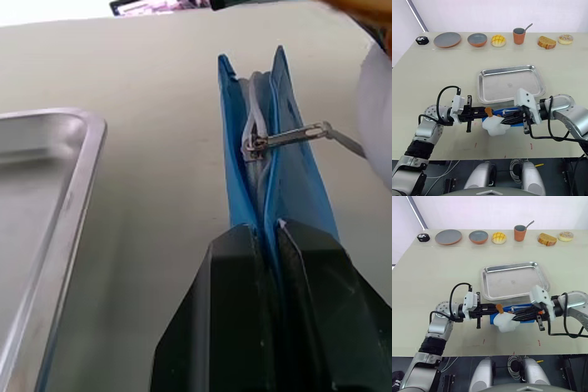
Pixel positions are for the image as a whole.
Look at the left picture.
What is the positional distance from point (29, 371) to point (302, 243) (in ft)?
0.38

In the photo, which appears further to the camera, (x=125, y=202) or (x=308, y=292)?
(x=125, y=202)

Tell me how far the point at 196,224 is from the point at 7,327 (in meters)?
0.09

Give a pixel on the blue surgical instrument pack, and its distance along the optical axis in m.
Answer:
(269, 133), 0.121 m

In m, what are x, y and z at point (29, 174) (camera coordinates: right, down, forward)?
(-0.103, -0.013, 0.311)

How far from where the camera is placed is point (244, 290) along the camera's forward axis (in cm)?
6.8

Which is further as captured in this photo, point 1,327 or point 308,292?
point 1,327

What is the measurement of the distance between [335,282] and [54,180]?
254 millimetres

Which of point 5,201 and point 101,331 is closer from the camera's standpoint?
point 101,331

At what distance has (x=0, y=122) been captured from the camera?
336 mm

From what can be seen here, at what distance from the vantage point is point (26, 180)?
30.7cm

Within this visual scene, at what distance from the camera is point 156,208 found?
0.26 meters

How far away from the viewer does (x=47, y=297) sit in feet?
0.61

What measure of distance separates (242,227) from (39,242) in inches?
7.24

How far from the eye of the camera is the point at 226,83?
150 mm

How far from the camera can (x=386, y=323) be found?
65mm

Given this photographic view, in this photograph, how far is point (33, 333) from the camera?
172 millimetres

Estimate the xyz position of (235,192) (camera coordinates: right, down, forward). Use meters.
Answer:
(0.009, -0.001, 0.110)
